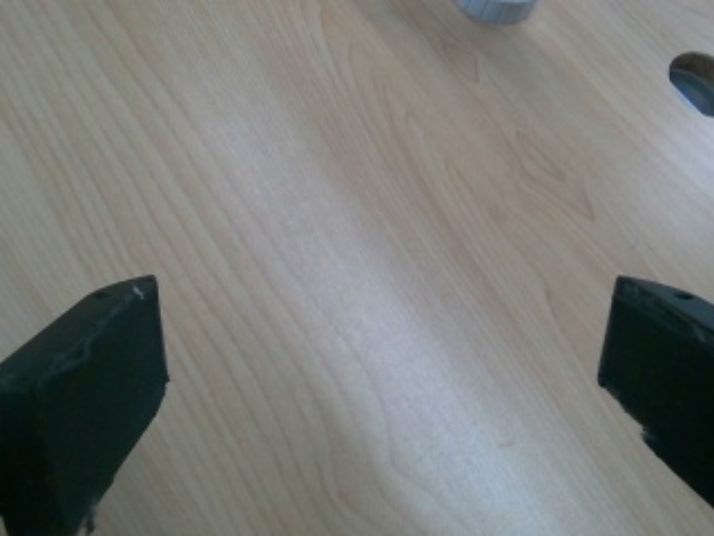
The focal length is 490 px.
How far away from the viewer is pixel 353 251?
0.233 metres

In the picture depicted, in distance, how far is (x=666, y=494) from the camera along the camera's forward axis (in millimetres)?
219

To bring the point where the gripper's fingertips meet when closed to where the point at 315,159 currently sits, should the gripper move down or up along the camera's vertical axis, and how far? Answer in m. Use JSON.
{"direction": "up", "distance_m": 0.062}

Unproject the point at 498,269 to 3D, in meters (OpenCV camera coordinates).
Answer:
(0.070, 0.001, 0.242)

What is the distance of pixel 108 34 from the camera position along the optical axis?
0.832 ft

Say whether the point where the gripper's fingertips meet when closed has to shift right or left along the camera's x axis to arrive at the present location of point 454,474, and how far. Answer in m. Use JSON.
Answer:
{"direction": "right", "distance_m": 0.037}

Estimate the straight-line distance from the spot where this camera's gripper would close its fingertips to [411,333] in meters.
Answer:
0.116

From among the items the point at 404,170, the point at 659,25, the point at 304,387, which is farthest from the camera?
the point at 659,25

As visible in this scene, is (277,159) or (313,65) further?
(313,65)

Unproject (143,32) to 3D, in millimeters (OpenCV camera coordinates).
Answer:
(-116, -128, 257)

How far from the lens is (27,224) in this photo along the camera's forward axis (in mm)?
213

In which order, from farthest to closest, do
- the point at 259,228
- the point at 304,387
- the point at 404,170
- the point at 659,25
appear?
the point at 659,25 > the point at 404,170 > the point at 259,228 > the point at 304,387

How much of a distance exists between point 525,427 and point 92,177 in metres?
0.231

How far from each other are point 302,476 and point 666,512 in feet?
0.525

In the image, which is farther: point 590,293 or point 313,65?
point 313,65

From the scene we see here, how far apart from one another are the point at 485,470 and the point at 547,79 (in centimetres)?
22.1

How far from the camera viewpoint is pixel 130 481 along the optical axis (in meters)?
0.187

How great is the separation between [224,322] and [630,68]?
285mm

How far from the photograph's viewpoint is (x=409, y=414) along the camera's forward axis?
213 mm

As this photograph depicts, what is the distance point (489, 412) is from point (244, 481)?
0.360ft

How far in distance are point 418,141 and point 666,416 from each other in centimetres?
20.3

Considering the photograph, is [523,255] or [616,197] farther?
[616,197]

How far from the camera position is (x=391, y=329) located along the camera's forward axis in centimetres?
22.4

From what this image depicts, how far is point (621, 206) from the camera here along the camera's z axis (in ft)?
0.874

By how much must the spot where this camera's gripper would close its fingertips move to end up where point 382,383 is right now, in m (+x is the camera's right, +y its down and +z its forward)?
(0.007, 0.044, 0.103)

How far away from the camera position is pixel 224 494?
0.627 feet

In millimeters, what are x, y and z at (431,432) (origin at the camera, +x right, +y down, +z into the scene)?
(32, 71, 212)
